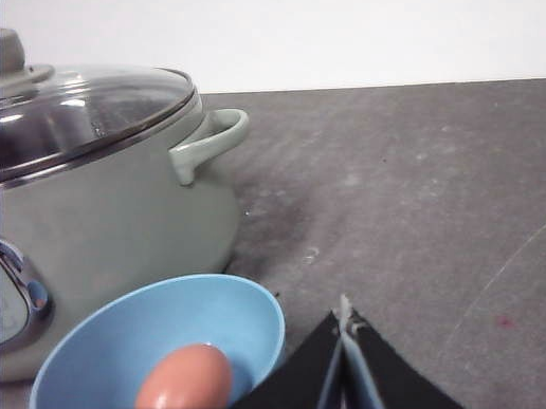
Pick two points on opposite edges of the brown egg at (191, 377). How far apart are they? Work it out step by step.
Physical size ≈ 4.4 cm
Edges: (144, 379), (232, 376)
Size in the image = sqrt((232 - 144)^2 + (379 - 376)^2) = 88 px
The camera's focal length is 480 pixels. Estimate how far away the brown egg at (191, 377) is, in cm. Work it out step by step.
Depth = focal length * physical size / size in the image = 480 * 4.4 / 88 = 24.0 cm
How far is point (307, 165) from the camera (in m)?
0.54
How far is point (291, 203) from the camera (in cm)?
46.9
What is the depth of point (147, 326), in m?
0.28
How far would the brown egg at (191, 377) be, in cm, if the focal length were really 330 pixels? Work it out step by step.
Depth = focal length * physical size / size in the image = 330 * 4.4 / 88 = 16.5 cm
